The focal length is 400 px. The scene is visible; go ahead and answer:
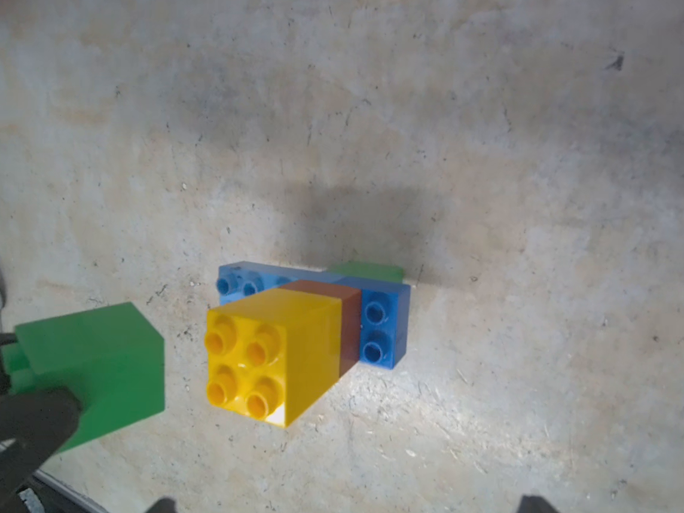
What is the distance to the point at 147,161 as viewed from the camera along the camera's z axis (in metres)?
0.307

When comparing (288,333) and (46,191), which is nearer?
(288,333)

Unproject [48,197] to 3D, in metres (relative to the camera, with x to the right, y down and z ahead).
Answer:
(-0.263, -0.048, 0.371)

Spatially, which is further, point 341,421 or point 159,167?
point 159,167

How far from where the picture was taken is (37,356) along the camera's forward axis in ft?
0.419

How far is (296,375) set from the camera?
0.420 feet

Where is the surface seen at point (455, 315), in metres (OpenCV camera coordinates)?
(0.061, 0.031, 0.214)

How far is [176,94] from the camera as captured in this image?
0.934ft

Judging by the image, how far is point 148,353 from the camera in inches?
5.72

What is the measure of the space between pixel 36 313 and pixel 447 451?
1.353 feet

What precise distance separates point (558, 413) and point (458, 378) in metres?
0.050

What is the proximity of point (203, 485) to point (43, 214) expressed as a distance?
0.885ft

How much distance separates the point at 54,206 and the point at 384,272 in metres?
0.324

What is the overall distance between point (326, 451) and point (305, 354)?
162mm

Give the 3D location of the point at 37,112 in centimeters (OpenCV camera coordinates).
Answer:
(-26.1, -11.5, 35.9)

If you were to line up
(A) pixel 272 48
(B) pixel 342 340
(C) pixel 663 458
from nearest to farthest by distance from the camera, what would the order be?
(B) pixel 342 340, (C) pixel 663 458, (A) pixel 272 48

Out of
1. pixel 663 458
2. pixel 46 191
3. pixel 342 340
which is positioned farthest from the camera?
pixel 46 191

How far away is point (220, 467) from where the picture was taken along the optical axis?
1.039 feet

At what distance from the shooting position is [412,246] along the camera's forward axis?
22.1cm

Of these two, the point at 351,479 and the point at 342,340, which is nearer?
the point at 342,340

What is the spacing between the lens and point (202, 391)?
31.4 centimetres

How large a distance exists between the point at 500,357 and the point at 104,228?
318mm

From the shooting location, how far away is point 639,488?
184mm
